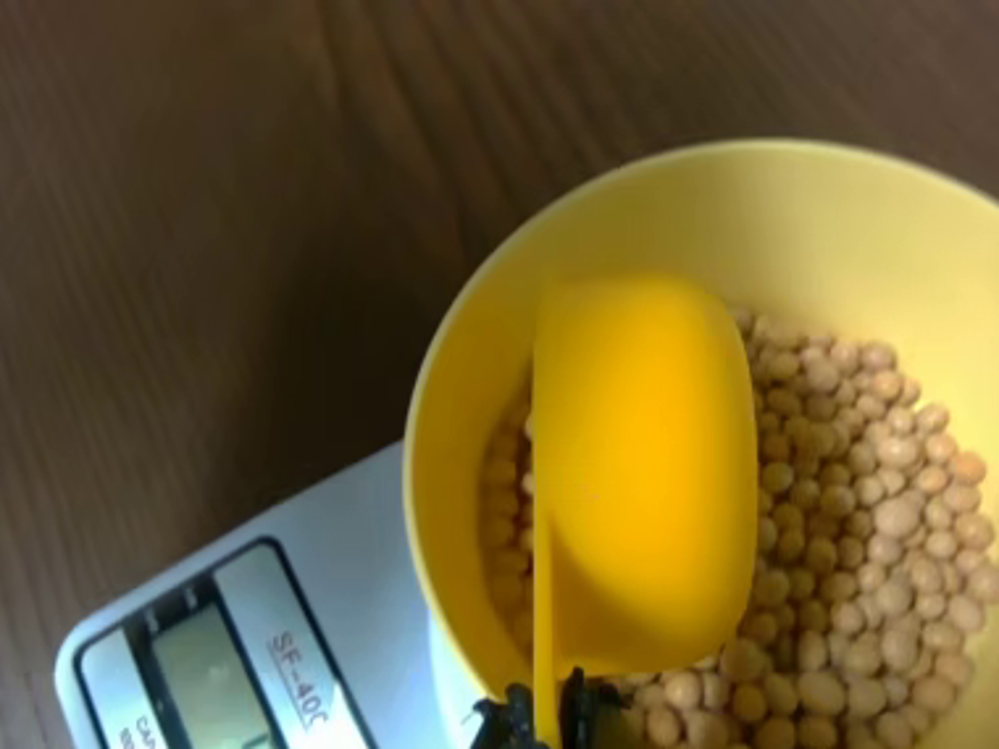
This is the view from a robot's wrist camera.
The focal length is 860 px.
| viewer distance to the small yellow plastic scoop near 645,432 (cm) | 11.6 |
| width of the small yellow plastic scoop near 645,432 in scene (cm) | 3.1 |
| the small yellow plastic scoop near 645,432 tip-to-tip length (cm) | 5.6 |
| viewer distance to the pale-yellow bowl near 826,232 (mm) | 161 |
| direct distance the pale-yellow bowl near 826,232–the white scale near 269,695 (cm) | 14.9 |
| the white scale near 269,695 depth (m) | 0.186 |
